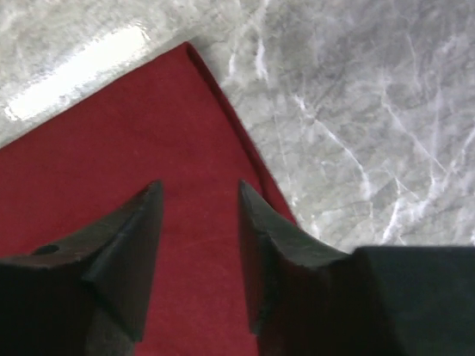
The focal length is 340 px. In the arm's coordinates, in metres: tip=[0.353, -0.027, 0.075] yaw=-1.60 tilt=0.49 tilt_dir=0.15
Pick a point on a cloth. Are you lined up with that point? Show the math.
Cloth: at (163, 123)
Going straight down, the gripper lands at: (213, 138)
Offset right in the picture ≈ -0.031 m
Offset up in the picture ≈ 0.009 m
Picture right, in the arm's axes = (cos(yaw), sin(yaw)) = (cos(-1.60), sin(-1.60)) = (-0.029, -1.000)
Picture up, in the arm's axes = (-sin(yaw), cos(yaw)) = (1.000, -0.029)
Move = offset right × picture right + offset up × picture up = -0.031 × (-0.029, -1.000) + 0.009 × (1.000, -0.029) = (0.010, 0.031) m
New position = tip + move = (0.353, -0.027) + (0.010, 0.031) = (0.363, 0.004) m
Distance to move = √(0.010² + 0.031²) = 0.033 m
Lined up (within 0.02 m)? 0.033 ≥ 0.02, so no
